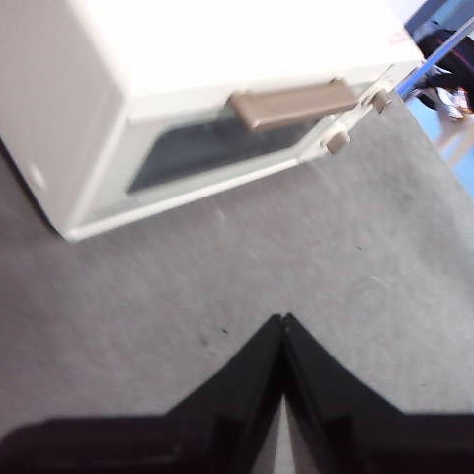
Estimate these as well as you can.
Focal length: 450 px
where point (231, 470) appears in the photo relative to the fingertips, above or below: Below
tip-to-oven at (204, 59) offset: Left: 1.9in; up: 3.0in; forward: 7.6in
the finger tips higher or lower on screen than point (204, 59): Lower
